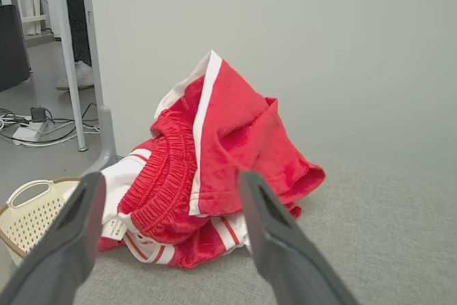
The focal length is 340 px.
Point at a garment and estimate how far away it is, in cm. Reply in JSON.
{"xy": [218, 133], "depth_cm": 26.7}
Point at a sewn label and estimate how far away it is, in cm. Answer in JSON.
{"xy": [115, 228], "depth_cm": 27.4}
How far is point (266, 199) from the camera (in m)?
0.09
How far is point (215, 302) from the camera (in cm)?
24.6
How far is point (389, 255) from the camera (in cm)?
27.5
